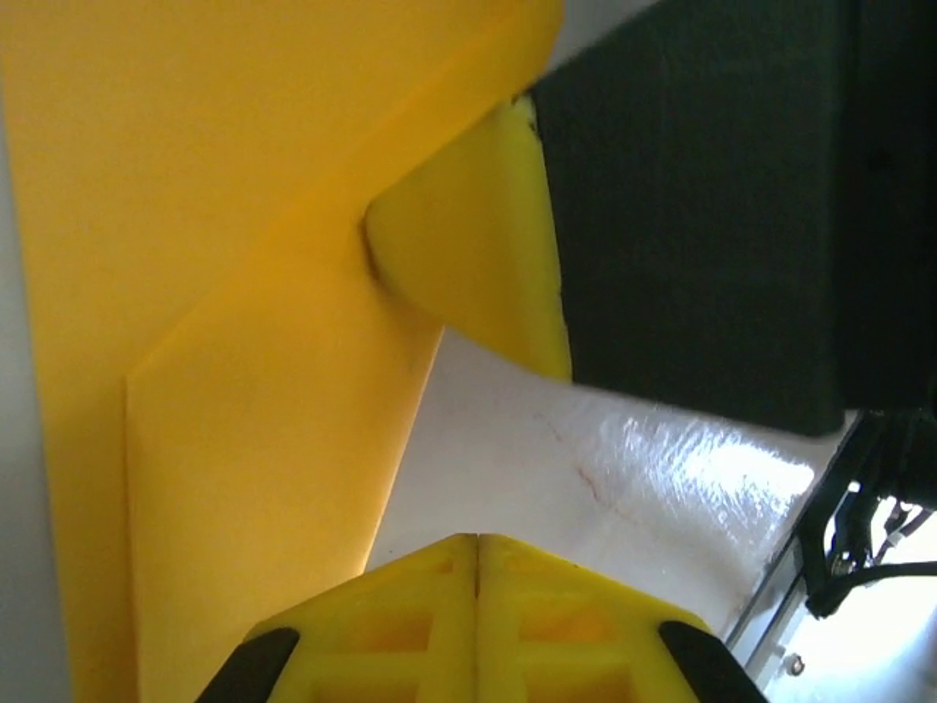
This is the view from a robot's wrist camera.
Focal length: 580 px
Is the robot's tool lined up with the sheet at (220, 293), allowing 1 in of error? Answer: No
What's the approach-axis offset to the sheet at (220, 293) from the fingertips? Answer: 0.3 in or so.
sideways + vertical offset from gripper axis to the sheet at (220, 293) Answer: You'd move 1.4 in to the left and 1.7 in up.
